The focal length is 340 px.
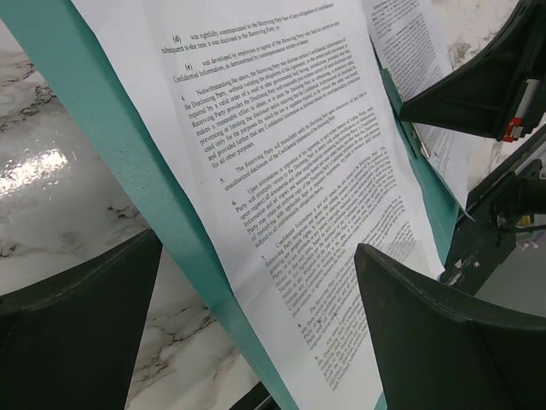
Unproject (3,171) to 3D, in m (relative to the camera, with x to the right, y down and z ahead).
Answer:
(-0.182, -0.025, 0.221)

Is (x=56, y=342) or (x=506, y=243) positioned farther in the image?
(x=506, y=243)

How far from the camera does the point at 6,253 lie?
0.736 feet

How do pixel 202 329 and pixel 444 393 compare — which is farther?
pixel 202 329

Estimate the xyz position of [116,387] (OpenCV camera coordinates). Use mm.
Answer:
(-48, 54, 101)

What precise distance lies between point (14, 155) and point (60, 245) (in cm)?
6.8

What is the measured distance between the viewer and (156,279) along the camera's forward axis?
5.27 inches

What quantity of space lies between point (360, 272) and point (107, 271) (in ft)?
0.32

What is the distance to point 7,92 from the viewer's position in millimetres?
221

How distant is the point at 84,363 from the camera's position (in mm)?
85

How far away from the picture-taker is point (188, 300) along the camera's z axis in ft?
0.96

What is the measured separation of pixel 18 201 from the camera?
0.23 m

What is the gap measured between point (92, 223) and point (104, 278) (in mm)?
171

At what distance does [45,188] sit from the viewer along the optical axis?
23.4cm

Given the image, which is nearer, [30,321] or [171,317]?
[30,321]

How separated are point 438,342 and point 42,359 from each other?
0.09 m

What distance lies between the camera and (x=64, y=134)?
239 mm

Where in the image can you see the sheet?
(281, 171)
